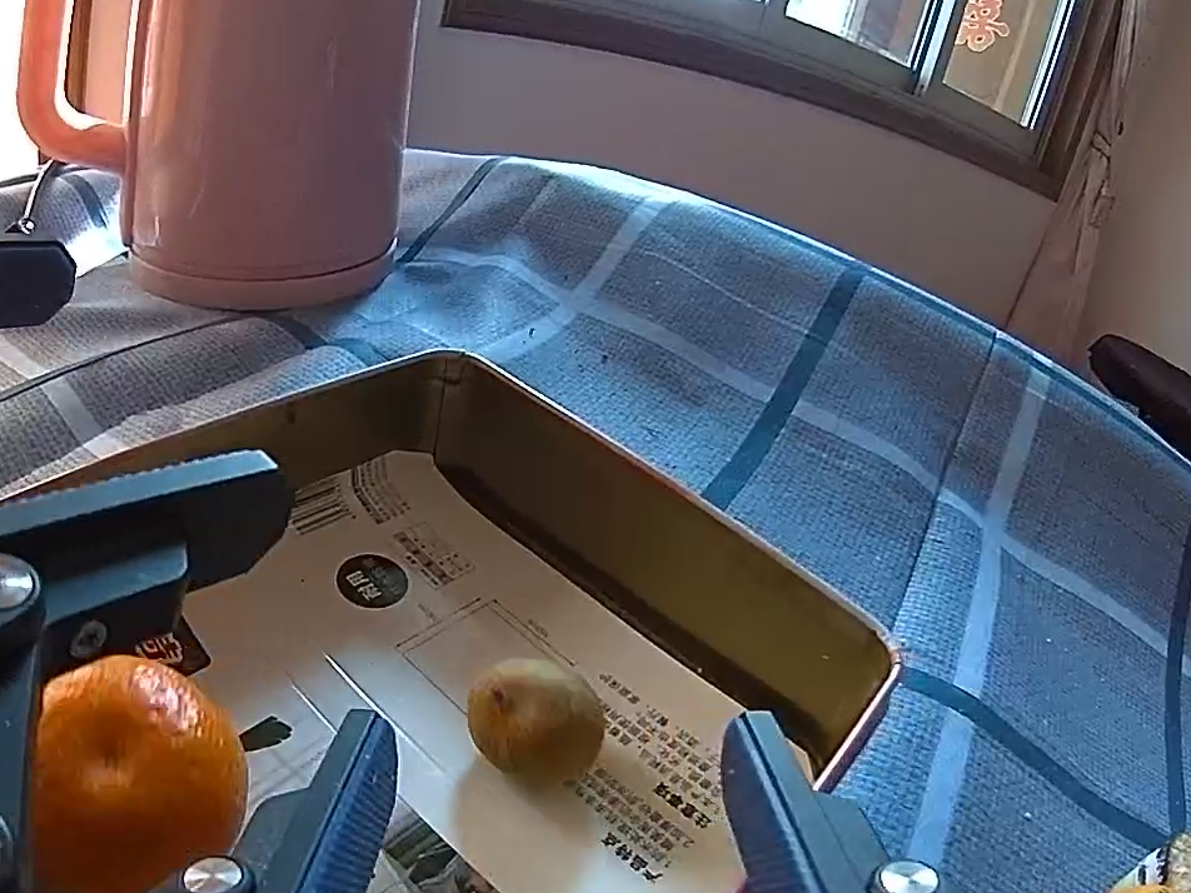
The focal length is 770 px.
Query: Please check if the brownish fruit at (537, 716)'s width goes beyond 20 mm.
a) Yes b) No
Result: a
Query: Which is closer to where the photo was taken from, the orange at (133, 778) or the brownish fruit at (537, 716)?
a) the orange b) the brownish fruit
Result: a
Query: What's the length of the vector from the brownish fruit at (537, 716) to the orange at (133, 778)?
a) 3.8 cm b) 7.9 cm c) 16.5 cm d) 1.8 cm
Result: b
